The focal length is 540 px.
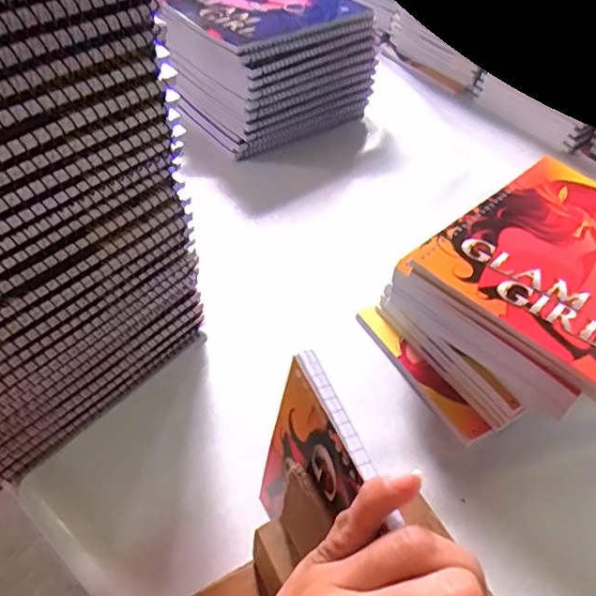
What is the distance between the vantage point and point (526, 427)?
407mm

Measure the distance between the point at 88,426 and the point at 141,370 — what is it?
5.2 cm

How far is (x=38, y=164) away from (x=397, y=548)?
22.0 centimetres

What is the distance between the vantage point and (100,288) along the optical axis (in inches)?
12.77

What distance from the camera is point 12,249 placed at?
0.269 meters

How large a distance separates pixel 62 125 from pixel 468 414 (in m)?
0.327

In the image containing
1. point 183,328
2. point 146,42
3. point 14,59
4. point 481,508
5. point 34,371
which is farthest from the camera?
point 183,328

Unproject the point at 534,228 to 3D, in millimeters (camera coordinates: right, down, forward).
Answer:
(177, -52, 399)

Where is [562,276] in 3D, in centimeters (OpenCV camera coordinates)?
(18.3, -1.5, 36.6)

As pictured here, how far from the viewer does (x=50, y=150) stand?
0.254 meters

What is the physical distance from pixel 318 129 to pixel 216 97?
12.6 centimetres

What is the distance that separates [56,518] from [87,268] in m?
0.164

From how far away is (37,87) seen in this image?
0.238m

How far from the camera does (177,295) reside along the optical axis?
0.396 metres

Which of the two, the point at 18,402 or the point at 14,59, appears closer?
the point at 14,59

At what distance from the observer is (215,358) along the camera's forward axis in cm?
43.0

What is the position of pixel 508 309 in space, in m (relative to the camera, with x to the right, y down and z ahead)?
(0.135, 0.007, 0.342)

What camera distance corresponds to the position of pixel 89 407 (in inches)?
14.96

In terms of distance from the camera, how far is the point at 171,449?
1.242 ft

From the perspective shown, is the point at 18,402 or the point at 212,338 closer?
the point at 18,402

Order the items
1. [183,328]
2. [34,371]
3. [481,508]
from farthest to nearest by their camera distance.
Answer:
[183,328]
[481,508]
[34,371]

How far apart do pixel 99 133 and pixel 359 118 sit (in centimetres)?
46.2

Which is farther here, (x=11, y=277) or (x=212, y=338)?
(x=212, y=338)
